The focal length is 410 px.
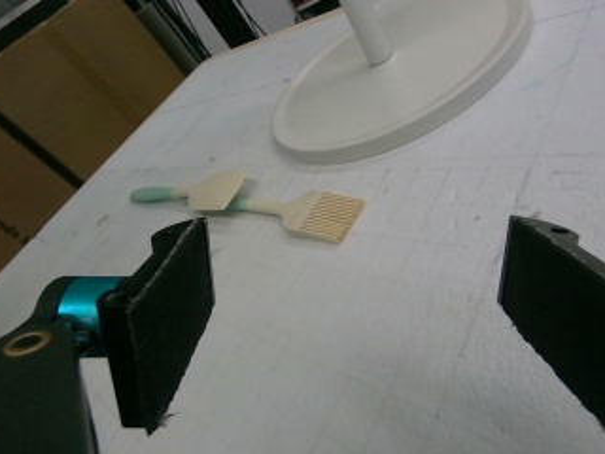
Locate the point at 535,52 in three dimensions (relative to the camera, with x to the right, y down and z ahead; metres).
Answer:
(0.138, -0.103, 0.237)

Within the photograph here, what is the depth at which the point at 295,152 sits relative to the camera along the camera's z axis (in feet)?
0.971

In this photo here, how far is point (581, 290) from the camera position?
0.072m

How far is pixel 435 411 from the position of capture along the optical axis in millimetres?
138

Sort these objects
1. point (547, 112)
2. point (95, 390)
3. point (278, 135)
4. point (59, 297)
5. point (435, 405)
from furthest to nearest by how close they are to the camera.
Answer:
point (278, 135) > point (95, 390) > point (547, 112) > point (435, 405) > point (59, 297)

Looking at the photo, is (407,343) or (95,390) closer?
(407,343)

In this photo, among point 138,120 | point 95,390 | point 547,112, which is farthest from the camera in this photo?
point 138,120

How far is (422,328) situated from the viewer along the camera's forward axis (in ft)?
0.528

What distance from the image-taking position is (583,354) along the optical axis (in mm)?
73

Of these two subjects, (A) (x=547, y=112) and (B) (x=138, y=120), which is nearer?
(A) (x=547, y=112)

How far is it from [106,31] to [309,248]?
83.52 inches

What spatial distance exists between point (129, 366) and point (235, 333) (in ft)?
0.510

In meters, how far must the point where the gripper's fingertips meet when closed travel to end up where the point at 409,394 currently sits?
0.068

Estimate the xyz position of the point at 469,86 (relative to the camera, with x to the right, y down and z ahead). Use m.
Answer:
(0.096, -0.081, 0.232)

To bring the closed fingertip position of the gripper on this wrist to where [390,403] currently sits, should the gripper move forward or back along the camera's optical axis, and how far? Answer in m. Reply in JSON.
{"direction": "forward", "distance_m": 0.036}

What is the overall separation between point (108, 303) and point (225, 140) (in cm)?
36.2

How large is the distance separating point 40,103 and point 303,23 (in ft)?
5.607

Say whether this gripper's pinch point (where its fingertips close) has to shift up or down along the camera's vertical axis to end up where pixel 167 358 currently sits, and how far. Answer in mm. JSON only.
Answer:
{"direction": "down", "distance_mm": 17}

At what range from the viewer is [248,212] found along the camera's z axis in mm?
295

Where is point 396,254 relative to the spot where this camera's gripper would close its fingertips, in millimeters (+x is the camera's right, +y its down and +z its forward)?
(32, 5, 81)

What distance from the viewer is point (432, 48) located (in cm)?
28.3

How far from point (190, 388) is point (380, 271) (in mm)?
115

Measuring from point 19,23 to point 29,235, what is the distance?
94.0 cm

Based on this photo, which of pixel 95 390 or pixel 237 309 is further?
pixel 95 390

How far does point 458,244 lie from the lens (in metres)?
0.177

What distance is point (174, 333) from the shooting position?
0.268 ft

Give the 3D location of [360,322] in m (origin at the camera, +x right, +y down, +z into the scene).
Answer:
(0.025, 0.042, 0.179)
